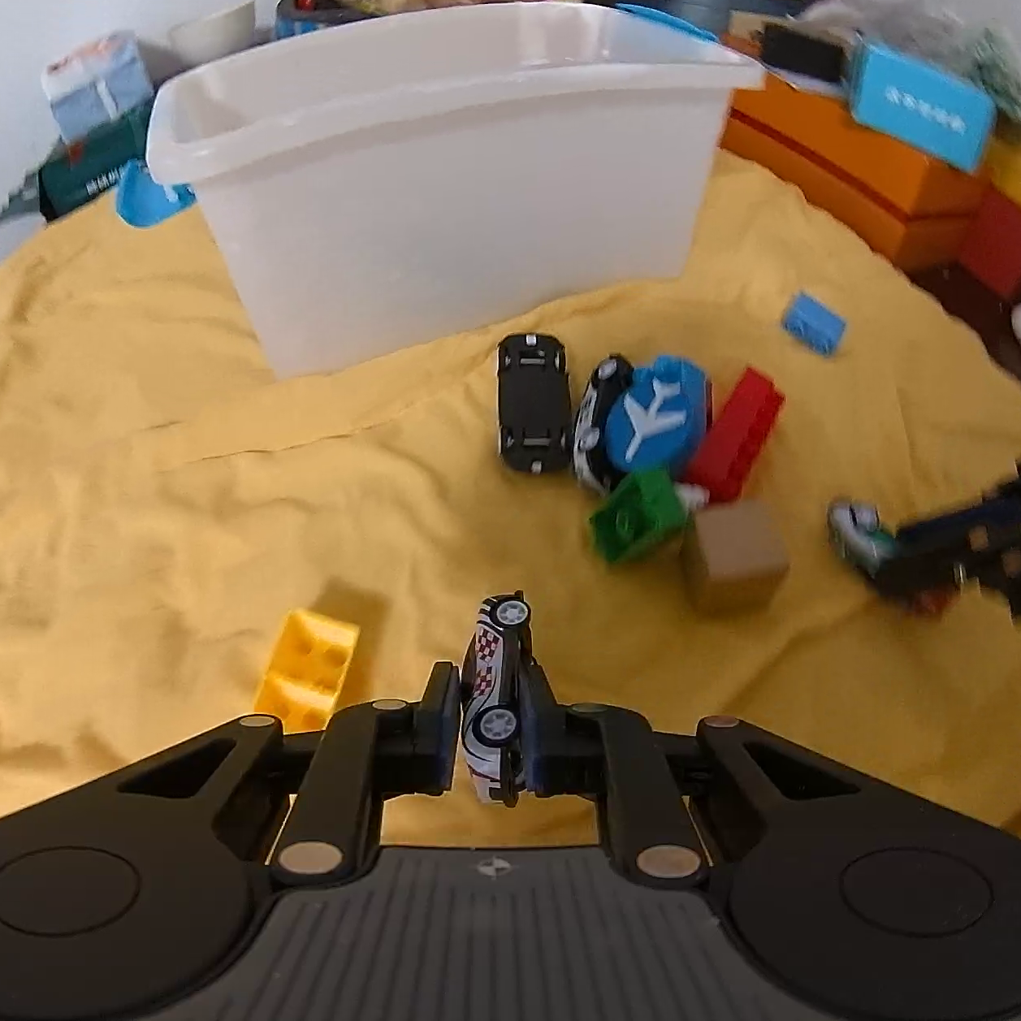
If the yellow brick at (x=309, y=672)'s image x-coordinate (increasing rightward) were mistakenly reported using the red brick at (x=736, y=436)'s, would the value be too small or too large? Too large
Which piece, left or right, would the white checkered toy car at (x=499, y=681) land in if the picture were sliced top to bottom at a point between the white checkered toy car at (x=499, y=681) and the tan block at (x=732, y=553)? Left
If you faced the camera, which of your ears, left or right, would be nearer to the tan block at (x=732, y=553)? Left
Would sliding the red brick at (x=736, y=436) a little rightward in the image bring it nearer to the yellow brick at (x=309, y=672)? No
Suppose the red brick at (x=736, y=436) and the white checkered toy car at (x=499, y=681) traded spots. Would the red brick at (x=736, y=436) then be nearer the camera than the white checkered toy car at (x=499, y=681)? Yes
After applying np.flipud to the image, which would appear lower, the yellow brick at (x=309, y=672) or the black car at (x=534, y=404)? The black car
